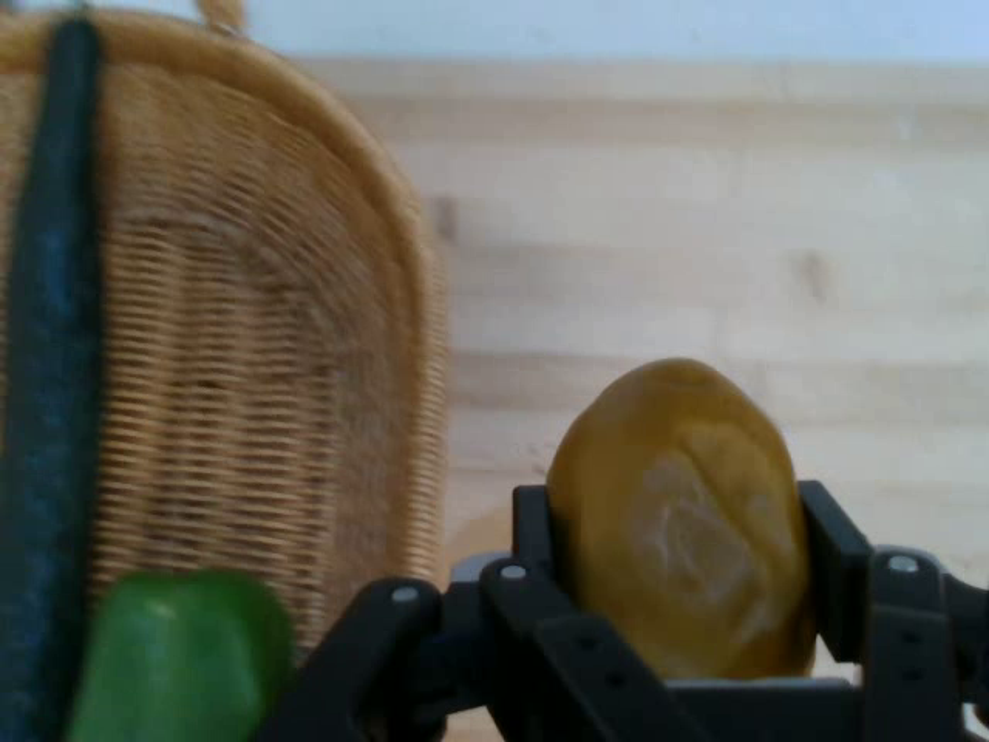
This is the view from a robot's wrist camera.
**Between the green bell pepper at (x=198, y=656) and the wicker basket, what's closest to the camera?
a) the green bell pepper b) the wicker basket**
a) the green bell pepper

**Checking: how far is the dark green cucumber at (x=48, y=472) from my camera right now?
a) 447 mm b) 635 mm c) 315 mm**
c) 315 mm

